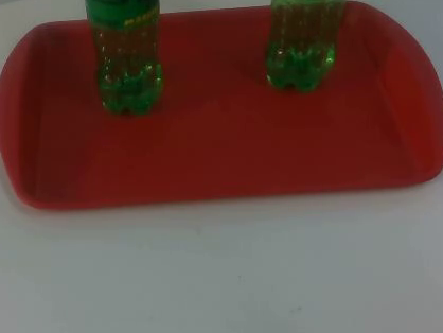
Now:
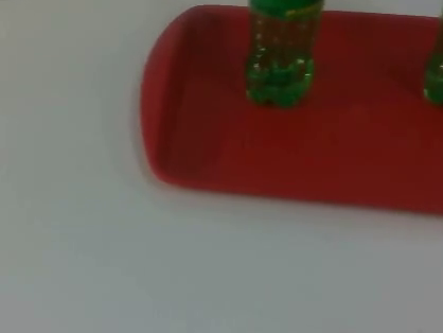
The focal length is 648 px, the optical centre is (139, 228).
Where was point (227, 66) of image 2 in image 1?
[79, 81]
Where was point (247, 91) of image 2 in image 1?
[103, 103]
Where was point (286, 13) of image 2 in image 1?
[125, 23]
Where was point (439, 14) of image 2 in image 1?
[269, 3]
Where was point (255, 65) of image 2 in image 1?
[106, 76]
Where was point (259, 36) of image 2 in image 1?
[103, 49]
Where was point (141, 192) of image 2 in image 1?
[15, 223]
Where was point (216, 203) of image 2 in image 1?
[93, 219]
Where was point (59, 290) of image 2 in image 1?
out of view
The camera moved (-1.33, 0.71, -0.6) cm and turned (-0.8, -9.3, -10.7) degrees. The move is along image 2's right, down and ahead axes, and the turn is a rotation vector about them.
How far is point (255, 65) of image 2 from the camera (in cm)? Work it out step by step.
Match in image 1: (106, 76)
Lens distortion: small
Without the rotation = (106, 76) rotated by (0.8, 9.3, 10.7) degrees = (241, 71)
Disparity in x = 241 - 255 = -14 px
Pixels from centre = 241 - 139 = 102 px
Depth = (focal length · move right - pixels from centre · move ahead) / disparity = (648 · (-1.33) - 102 · (-0.6)) / (-14) = (-861.84 - (-61.2)) / (-14) = -800.64 / (-14) = 57.2 cm
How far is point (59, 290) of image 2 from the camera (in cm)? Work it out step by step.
Match in image 1: out of view, so can't triangulate
Estimated depth ≈ 47.4 cm
